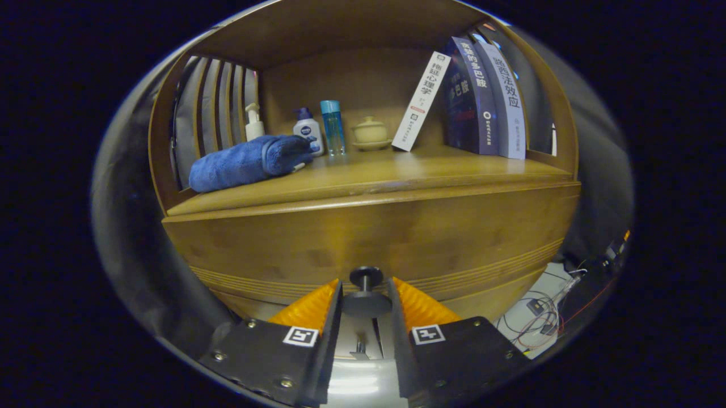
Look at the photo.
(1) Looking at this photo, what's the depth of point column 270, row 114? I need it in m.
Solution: 0.386m.
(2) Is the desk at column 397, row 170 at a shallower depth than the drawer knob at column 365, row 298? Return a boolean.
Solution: False
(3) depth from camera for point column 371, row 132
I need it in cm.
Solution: 32.7cm.
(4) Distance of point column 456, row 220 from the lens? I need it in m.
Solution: 0.126m.
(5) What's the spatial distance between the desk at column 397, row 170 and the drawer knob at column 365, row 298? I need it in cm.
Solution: 11.7cm.
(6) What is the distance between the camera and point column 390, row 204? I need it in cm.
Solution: 12.0cm.
